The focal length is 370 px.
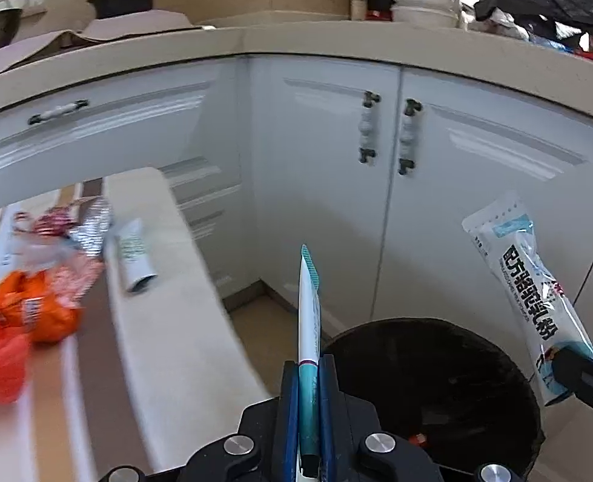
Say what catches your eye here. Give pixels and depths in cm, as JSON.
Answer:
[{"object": "bin", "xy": [435, 393], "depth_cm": 44.8}, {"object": "counter", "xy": [157, 357], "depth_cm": 18.0}, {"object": "flat carton", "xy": [308, 309], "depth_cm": 13.3}]

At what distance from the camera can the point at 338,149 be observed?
65.4 centimetres

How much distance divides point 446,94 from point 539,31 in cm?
56.9

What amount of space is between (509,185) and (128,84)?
2.172ft

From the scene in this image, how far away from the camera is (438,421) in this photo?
16.79 inches

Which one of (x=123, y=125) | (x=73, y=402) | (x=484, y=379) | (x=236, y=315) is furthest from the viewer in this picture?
(x=236, y=315)

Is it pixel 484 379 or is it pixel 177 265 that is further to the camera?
pixel 484 379

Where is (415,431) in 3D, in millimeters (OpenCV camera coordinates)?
(158, 250, 428)

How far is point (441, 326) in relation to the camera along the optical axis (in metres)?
0.43

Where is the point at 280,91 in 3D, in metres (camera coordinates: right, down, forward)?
(-0.035, -0.308, 0.719)

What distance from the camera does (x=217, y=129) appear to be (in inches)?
31.02

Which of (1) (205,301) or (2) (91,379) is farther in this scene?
(1) (205,301)

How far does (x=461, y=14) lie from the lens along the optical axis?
83.9 cm

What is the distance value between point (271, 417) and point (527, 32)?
39.95 inches

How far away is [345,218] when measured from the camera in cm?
70.5

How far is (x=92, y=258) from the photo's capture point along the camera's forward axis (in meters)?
0.25

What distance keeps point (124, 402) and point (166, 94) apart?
2.181 ft

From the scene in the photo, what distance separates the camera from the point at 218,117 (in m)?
0.78
